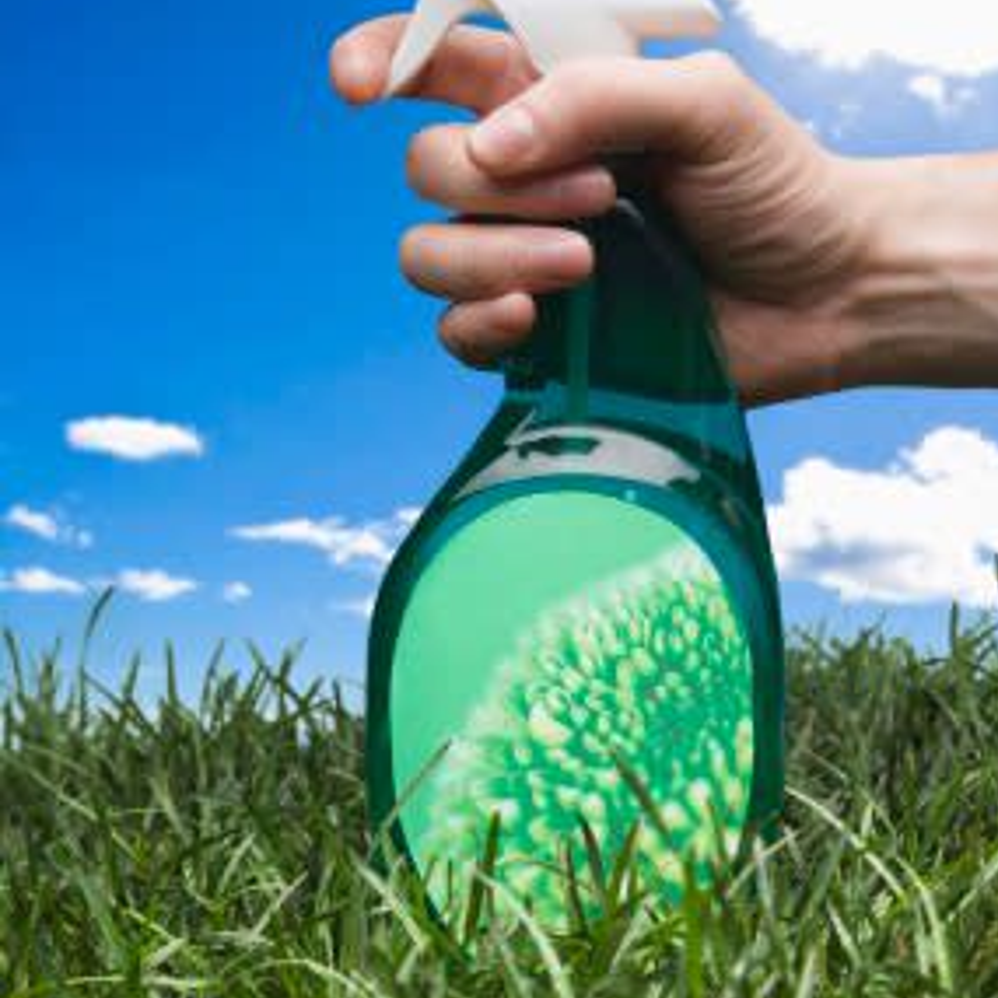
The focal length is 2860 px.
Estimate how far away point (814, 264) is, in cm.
86.0
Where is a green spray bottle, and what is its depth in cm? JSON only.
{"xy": [579, 491], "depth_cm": 71.0}
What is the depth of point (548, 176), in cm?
73.7
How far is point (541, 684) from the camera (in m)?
0.710
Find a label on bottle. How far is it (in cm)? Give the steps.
Position in the image: (572, 705)
Edges: (562, 919), (579, 491)
Apparent size = √((579 - 562)² + (919 - 491)²) = 428 px
Physical size ≈ 10.6 cm
Depth = focal length × physical size / apparent size = 2860 × 10.6 / 428 = 70.8 cm
